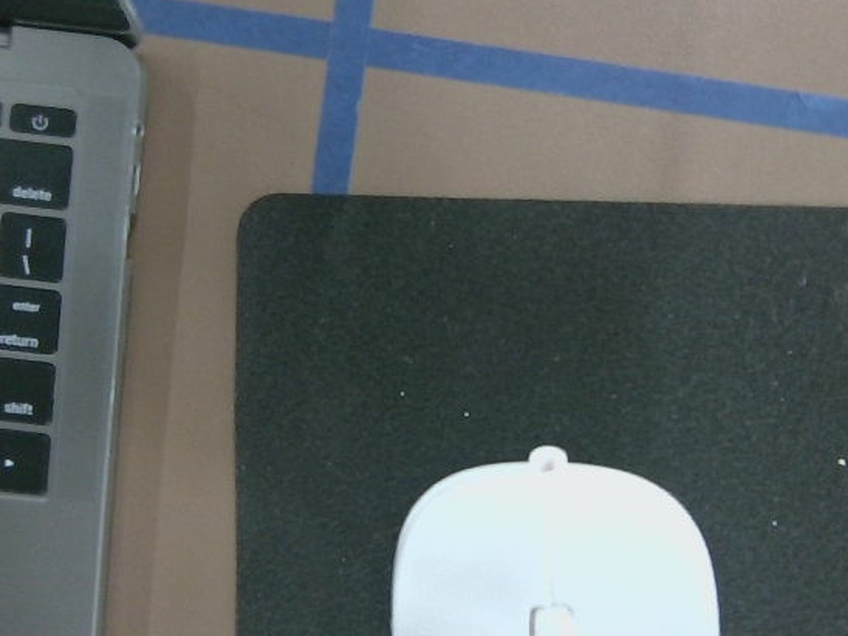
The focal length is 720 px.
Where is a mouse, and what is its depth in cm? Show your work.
Location: (556, 576)
Endpoints: (392, 571), (714, 571)
Span in pixels = 714 - 392 = 322 px
Actual span ≈ 6.3 cm
Depth = focal length × actual span / span in pixels = 720 × 6.3 / 322 = 14.1 cm
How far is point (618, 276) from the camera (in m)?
0.193
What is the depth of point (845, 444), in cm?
19.7
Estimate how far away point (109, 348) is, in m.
0.186
